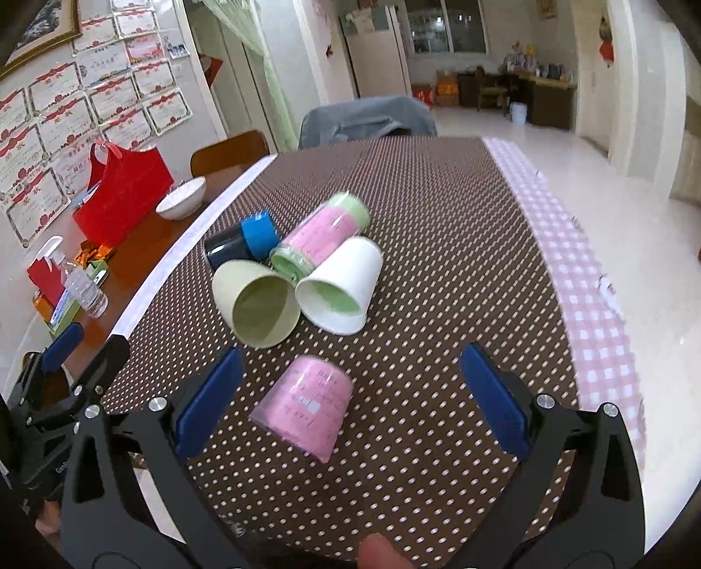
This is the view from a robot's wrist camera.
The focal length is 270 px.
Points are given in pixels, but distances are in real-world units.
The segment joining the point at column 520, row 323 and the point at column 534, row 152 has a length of 283.5 cm.
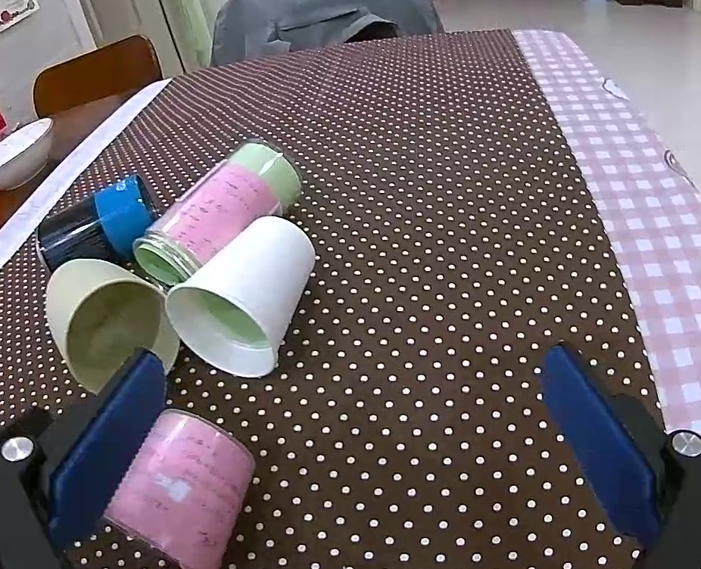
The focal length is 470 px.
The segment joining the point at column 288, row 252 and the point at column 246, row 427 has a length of 11.0 cm.
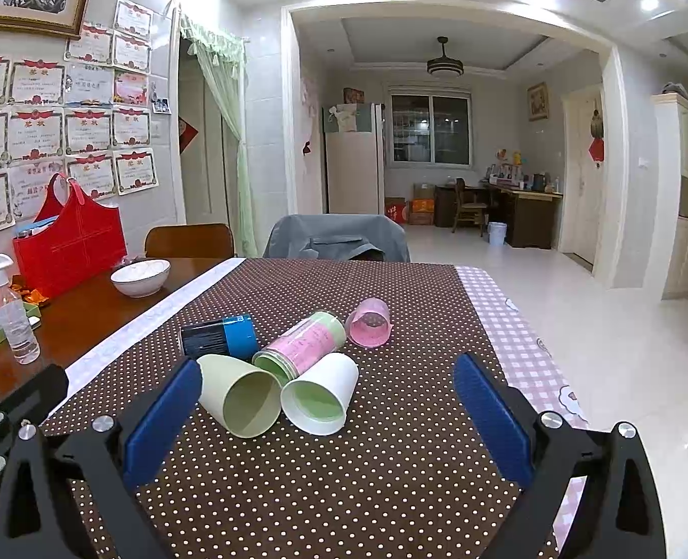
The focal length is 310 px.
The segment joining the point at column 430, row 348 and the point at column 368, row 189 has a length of 369.0 cm.
